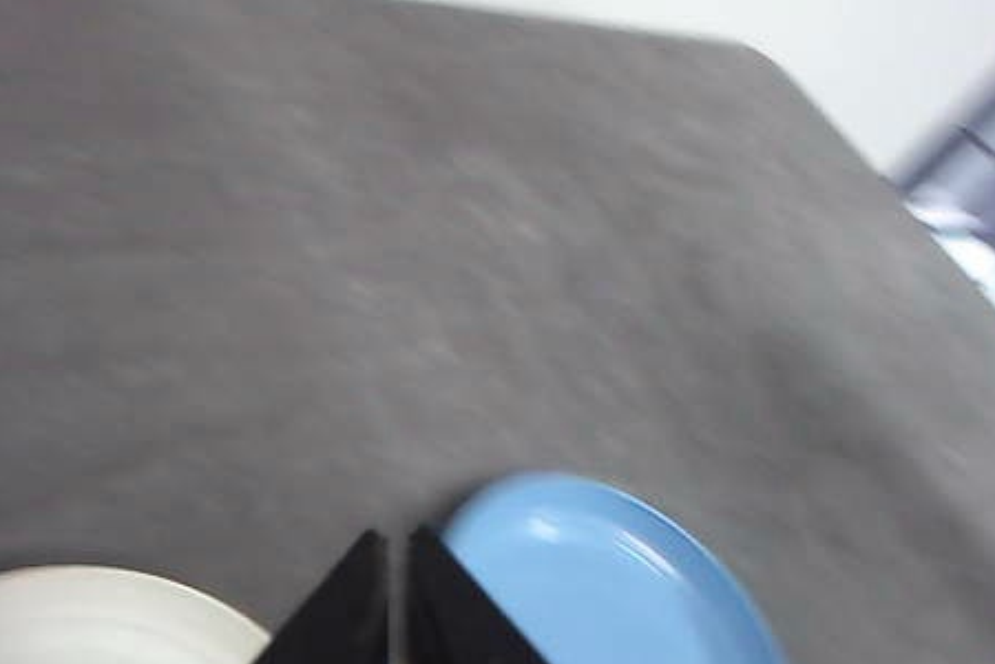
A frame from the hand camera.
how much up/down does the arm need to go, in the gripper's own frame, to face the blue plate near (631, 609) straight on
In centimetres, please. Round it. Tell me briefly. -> Estimate: 25 centimeters down.
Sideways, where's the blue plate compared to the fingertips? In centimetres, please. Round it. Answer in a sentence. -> I'd say 12 centimeters to the right.
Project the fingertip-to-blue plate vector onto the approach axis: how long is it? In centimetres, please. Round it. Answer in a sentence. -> That'd be 33 centimeters.
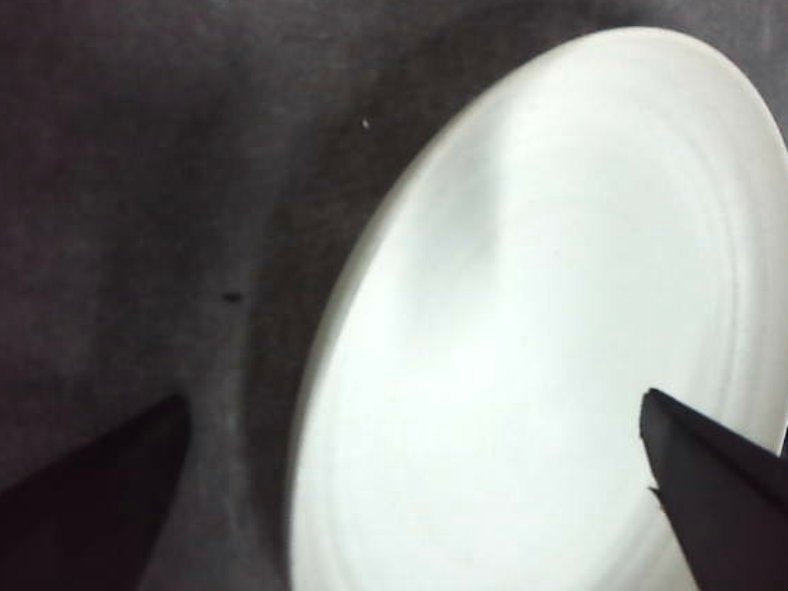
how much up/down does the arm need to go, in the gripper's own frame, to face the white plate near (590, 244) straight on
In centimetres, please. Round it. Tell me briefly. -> Estimate: 1 centimeter up.
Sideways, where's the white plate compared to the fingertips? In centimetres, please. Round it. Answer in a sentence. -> I'd say 5 centimeters to the right.
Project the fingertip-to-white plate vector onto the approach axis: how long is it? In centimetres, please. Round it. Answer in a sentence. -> That'd be 7 centimeters.
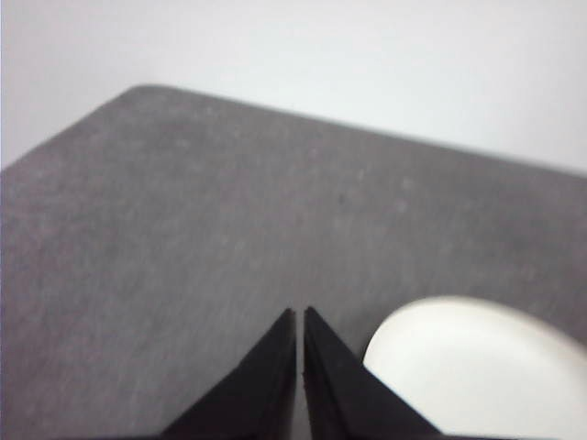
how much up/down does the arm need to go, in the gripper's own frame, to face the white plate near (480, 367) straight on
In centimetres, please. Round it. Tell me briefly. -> Estimate: 15 centimeters down.
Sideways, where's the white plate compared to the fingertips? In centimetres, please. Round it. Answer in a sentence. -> I'd say 14 centimeters to the right.
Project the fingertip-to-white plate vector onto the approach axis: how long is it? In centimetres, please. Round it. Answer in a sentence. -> That'd be 16 centimeters.
